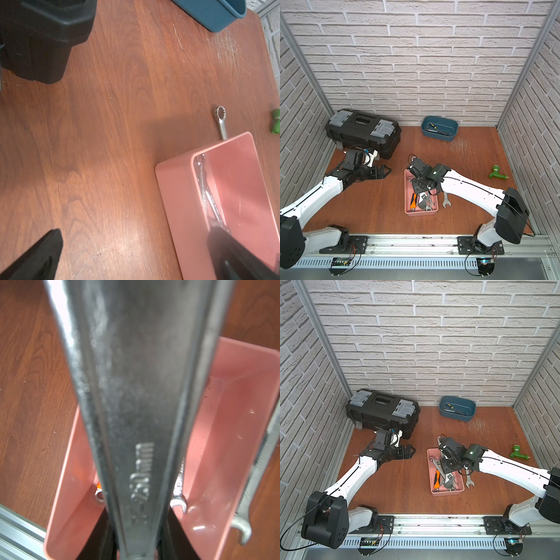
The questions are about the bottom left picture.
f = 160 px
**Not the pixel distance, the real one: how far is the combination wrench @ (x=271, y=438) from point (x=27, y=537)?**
38.2 cm

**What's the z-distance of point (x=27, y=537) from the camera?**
25.3 cm

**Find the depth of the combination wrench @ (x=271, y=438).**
19.7 cm

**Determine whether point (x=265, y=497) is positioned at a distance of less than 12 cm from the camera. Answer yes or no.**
no

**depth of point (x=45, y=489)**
24.4 cm

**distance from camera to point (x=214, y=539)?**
14.0 cm

